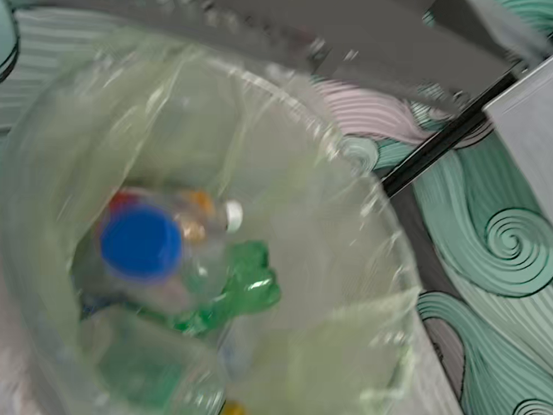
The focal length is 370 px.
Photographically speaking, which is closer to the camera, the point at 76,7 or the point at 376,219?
the point at 76,7

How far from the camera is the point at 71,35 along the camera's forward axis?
1.170 ft

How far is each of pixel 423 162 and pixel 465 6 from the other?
423 millimetres

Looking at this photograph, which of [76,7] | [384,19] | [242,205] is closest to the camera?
[76,7]

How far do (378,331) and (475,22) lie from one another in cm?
29.6

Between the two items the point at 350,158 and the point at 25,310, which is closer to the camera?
the point at 25,310

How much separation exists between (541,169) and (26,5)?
2.115ft

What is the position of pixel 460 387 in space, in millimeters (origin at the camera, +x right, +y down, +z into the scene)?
(364, 333, 722)

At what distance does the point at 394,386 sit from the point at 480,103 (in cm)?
59.6

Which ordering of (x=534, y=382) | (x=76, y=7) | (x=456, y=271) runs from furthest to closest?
(x=456, y=271) > (x=534, y=382) > (x=76, y=7)

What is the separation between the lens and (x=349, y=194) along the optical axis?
31.9 cm

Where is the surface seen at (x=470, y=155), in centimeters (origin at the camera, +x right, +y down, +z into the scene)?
(36.5, -9.0, 70.7)

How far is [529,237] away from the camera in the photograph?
0.630 meters

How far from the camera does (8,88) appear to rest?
1.237ft

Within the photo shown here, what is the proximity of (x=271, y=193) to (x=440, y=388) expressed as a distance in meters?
0.507

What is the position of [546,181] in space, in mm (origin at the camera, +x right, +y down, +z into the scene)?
(391, -35, 541)

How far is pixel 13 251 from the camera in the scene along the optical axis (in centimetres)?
15.2

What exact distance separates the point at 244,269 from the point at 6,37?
285 mm

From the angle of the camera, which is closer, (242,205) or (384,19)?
(384,19)

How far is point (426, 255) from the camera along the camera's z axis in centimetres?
77.9

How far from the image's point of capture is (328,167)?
0.325 m

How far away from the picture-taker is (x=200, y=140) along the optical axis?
32.8 centimetres

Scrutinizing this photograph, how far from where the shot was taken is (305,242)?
0.352 m
